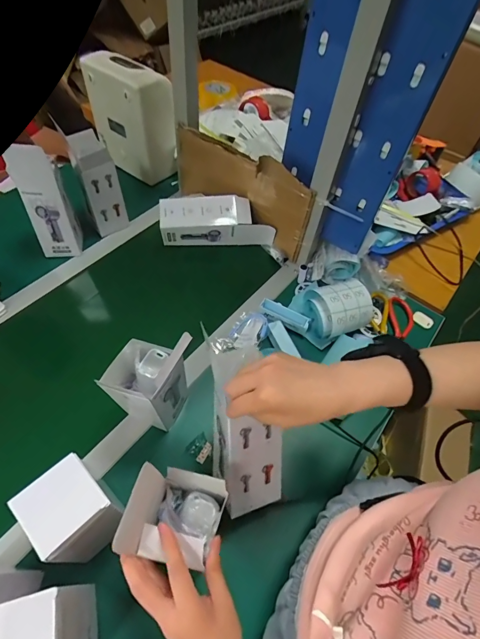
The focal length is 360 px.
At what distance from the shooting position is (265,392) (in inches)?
12.09

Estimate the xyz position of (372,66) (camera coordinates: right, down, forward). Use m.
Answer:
(0.186, -0.359, 0.503)

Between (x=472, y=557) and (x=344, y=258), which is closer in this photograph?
(x=472, y=557)

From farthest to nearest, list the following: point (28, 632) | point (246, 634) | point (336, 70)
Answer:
point (336, 70), point (246, 634), point (28, 632)

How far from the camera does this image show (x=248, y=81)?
1346mm

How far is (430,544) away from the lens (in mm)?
216

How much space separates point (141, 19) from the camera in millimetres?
2105

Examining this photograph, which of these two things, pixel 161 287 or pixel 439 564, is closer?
pixel 439 564

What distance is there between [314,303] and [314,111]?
0.328m

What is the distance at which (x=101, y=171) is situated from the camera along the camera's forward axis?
0.696m

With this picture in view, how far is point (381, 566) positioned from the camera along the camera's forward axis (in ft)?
0.916

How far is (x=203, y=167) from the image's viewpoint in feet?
2.604

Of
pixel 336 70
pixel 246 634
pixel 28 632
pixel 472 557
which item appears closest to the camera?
pixel 472 557

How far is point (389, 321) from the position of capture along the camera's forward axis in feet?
2.348

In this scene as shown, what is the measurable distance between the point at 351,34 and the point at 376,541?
23.20 inches

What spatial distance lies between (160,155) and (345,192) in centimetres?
47.6

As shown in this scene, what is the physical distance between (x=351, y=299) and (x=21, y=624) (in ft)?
1.956

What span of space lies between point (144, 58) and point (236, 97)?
1497 millimetres

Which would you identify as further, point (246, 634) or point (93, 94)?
point (93, 94)

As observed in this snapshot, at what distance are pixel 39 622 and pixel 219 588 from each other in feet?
0.506

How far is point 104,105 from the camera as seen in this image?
2.688ft

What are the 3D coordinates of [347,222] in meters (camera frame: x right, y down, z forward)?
(0.201, -0.183, 0.669)

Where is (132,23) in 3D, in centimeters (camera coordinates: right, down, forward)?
(-63.0, -174.7, 209.8)
